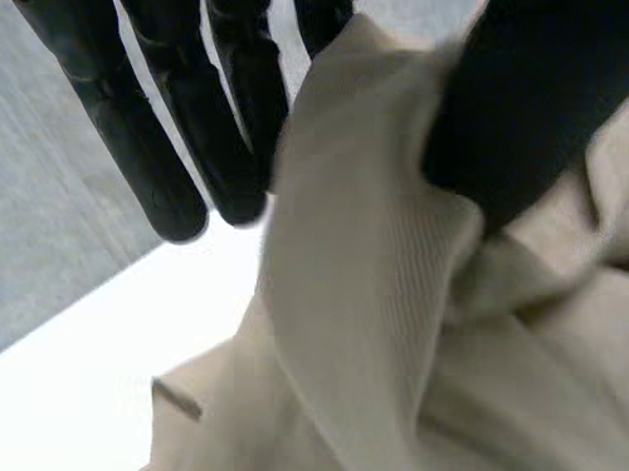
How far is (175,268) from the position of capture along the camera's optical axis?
0.532 m

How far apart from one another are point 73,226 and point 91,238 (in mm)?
25

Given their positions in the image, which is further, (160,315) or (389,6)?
(389,6)

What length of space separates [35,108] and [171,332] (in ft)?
1.150

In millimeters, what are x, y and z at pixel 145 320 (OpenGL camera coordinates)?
(-150, -76, -437)

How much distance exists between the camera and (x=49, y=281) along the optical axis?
58.4cm

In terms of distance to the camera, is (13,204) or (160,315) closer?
(160,315)

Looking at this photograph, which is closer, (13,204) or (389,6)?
(13,204)

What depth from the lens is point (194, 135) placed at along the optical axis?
0.408 ft

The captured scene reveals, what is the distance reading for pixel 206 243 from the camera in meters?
0.564

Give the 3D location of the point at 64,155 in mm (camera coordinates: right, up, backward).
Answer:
(-297, 96, -585)

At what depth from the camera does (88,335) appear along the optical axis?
46.8cm

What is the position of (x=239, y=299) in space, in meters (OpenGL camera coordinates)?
(-0.059, -0.050, -0.386)

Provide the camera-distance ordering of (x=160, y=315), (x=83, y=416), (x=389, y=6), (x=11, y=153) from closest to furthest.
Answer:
(x=83, y=416) < (x=160, y=315) < (x=11, y=153) < (x=389, y=6)

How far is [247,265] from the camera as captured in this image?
44.1 centimetres

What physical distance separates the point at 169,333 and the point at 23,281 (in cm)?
28.8

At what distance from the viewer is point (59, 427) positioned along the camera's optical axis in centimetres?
33.3

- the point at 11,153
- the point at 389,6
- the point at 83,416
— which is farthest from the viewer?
the point at 389,6

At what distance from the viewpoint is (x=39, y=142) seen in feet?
1.866

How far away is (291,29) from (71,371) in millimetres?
570

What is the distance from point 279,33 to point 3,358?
0.563m

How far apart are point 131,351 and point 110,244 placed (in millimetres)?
268

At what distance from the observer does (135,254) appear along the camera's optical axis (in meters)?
0.640
